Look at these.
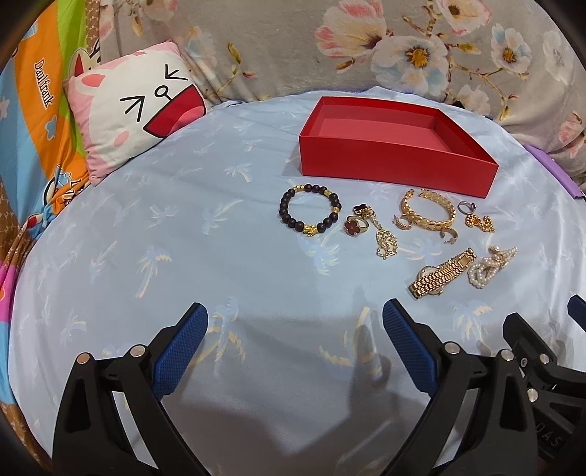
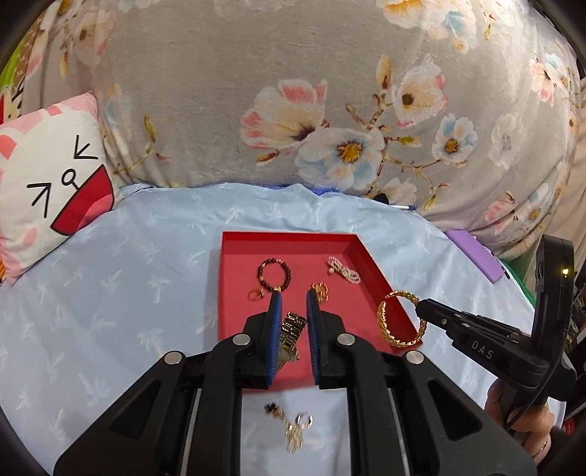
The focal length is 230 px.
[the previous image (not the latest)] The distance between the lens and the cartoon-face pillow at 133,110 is 35.0 centimeters.
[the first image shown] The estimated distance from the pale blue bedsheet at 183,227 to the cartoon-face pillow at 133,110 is 39.6 centimeters.
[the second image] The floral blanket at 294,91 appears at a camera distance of 39.3 centimeters.
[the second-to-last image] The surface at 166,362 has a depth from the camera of 6.5 centimeters.
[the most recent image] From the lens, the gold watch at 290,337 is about 11.4 centimeters away.
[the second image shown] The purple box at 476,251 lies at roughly 56.9 centimeters from the camera.
